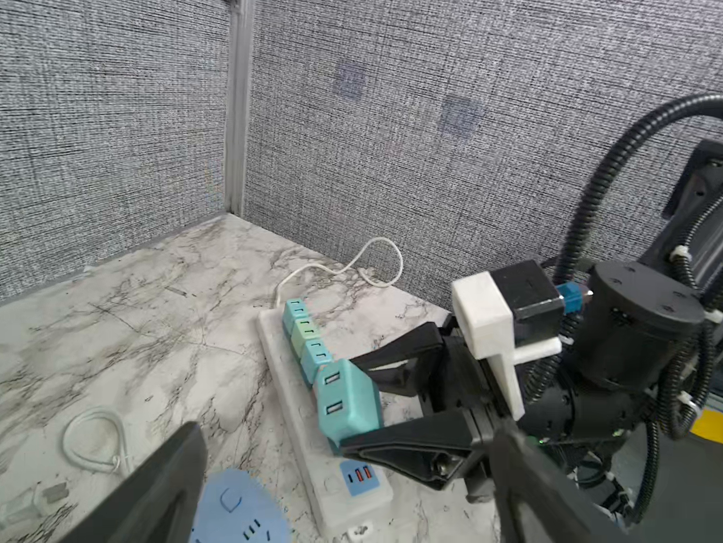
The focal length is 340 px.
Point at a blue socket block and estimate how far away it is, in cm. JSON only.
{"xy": [348, 401], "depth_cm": 20.2}
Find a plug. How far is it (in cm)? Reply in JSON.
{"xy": [294, 310], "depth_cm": 49.1}
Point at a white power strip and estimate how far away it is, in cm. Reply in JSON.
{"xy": [342, 510], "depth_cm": 33.0}
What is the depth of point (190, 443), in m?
0.087
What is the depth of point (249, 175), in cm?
86.4
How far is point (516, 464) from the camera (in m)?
0.079
